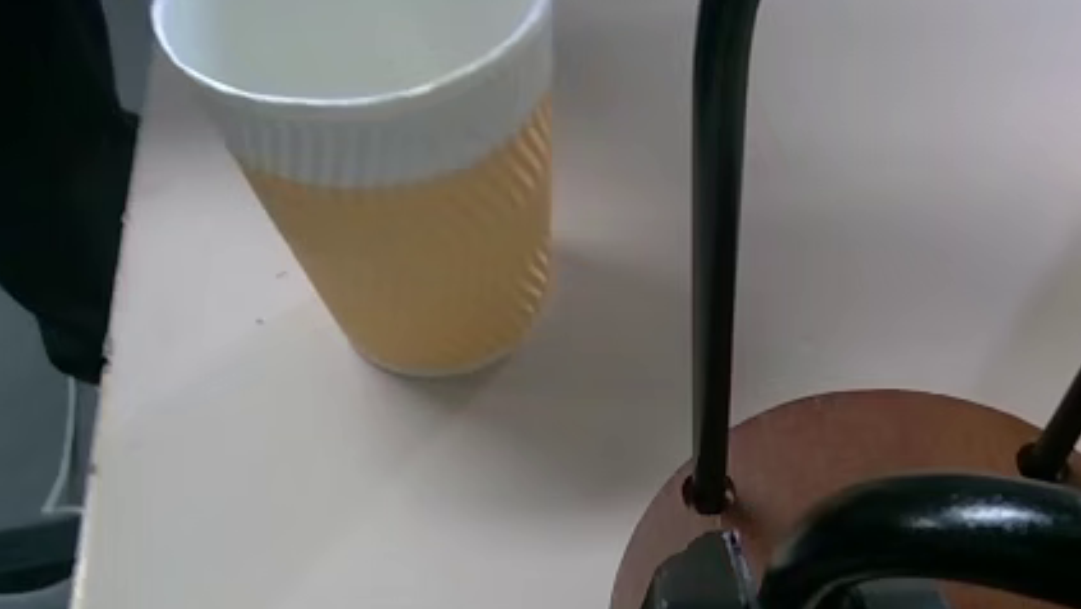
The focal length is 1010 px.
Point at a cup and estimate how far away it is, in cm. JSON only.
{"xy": [359, 26], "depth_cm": 22.4}
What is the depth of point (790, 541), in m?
0.078
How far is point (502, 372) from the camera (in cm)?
24.9
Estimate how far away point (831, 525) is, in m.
0.073
